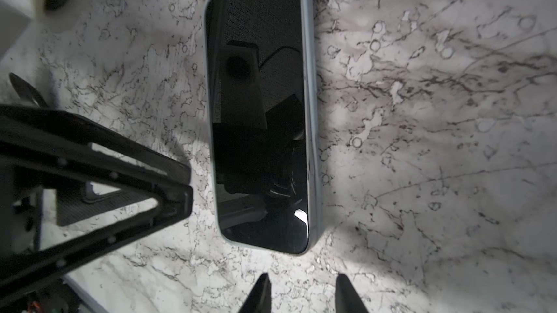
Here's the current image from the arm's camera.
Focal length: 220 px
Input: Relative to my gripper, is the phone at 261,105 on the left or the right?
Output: left
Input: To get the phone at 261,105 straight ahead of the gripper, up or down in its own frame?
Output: Up
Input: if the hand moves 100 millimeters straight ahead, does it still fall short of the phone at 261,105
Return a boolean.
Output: False
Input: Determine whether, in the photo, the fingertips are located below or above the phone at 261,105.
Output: Below
